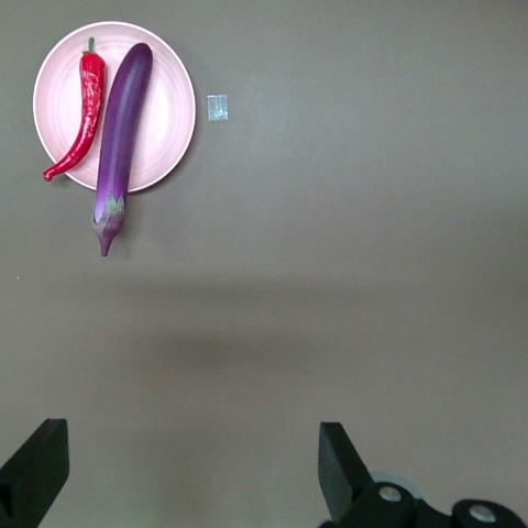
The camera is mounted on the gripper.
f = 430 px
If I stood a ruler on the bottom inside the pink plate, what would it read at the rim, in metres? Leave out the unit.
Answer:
0.017
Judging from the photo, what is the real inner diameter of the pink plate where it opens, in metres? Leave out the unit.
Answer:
0.185
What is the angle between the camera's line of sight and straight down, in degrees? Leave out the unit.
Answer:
10
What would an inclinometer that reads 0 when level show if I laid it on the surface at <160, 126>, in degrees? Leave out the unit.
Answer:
4
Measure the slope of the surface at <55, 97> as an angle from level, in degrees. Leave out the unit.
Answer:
22
